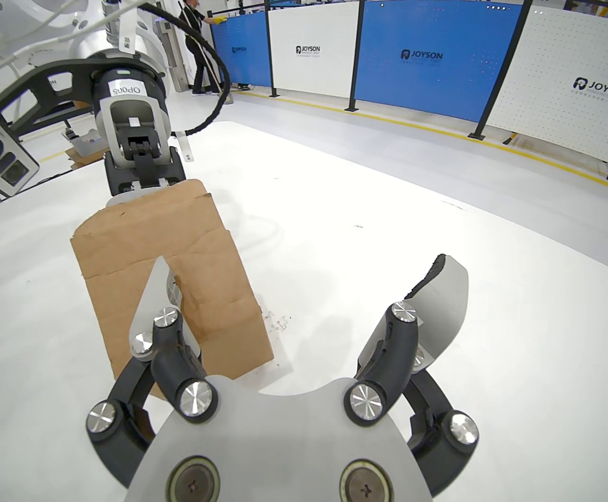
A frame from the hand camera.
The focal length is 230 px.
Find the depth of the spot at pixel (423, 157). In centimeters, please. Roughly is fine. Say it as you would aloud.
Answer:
one hundred seventy-seven centimetres
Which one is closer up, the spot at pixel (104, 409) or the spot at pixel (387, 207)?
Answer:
the spot at pixel (104, 409)
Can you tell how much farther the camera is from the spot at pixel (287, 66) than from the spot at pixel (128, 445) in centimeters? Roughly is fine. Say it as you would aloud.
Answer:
two hundred seventy-three centimetres
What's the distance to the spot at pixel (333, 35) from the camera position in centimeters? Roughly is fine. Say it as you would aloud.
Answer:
two hundred twenty-eight centimetres
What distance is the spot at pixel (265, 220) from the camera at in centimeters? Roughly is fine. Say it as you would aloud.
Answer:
thirty-two centimetres
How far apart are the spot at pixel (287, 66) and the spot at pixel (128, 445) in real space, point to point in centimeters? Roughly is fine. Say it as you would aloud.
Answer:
three hundred sixty-four centimetres
